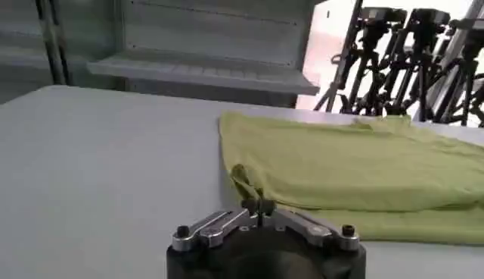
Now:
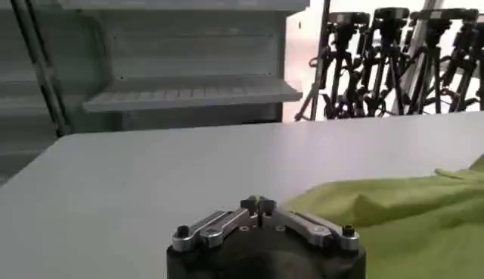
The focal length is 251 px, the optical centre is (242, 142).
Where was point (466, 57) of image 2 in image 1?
out of view
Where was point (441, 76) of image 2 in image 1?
[473, 93]
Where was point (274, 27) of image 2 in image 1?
[300, 15]
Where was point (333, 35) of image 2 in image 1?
[362, 31]
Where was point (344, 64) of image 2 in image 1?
[369, 64]
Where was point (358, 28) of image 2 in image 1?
[391, 27]
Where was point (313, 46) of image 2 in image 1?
[338, 43]
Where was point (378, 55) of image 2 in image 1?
[408, 60]
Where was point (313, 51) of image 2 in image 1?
[337, 47]
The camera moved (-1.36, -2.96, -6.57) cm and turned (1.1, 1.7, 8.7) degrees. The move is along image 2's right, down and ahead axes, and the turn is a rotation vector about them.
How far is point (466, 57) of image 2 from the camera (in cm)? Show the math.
Same point in image 1: out of view, so can't triangulate
Depth by eye ≈ 132.3 cm
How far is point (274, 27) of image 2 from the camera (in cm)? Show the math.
Same point in image 1: (300, 15)
Lens distortion: small
Without the rotation = (300, 15) rotated by (-1.1, -1.7, -8.7) degrees = (273, 15)
Shift in y = 15 − 27 = -12 px
Pixels from centre = 15 − 142 = -127 px
Depth = (focal length × move down − pixels from centre × move ahead) ÷ shift = (251 × (-2.96) − (-127) × (-6.57)) ÷ (-12) = (-742.96 − 834.39) ÷ (-12) = -1577.35 ÷ (-12) = 131.4 cm
